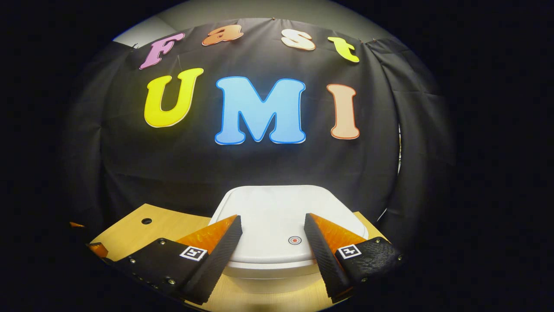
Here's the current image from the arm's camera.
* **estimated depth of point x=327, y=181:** 564 millimeters
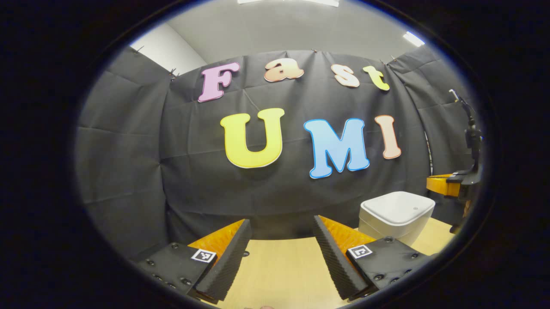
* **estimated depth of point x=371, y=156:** 648 millimeters
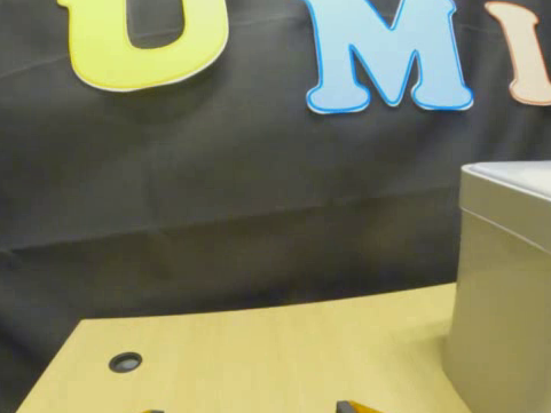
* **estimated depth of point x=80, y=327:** 602 millimeters
